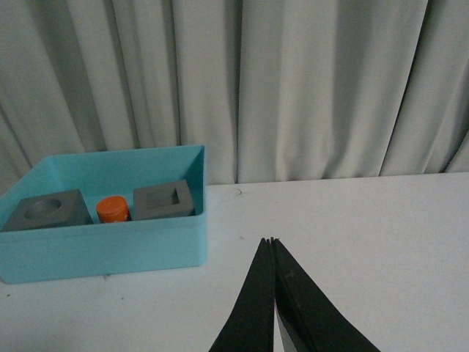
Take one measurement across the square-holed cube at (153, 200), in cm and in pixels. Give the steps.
Real size ≈ 9.1 cm
Endpoints: (133, 202), (191, 197)
Size in the image = √((191 - 133)² + (202 - 197)²) = 58 px
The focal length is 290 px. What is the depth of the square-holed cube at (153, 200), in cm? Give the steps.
Distance = focal length · real size / size in the image = 290 · 9.1 / 58 = 45.5 cm
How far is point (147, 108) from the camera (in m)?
0.538
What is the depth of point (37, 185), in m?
0.516
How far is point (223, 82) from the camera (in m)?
0.527
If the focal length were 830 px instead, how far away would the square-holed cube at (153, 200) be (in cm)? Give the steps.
Distance = focal length · real size / size in the image = 830 · 9.1 / 58 = 130.2 cm
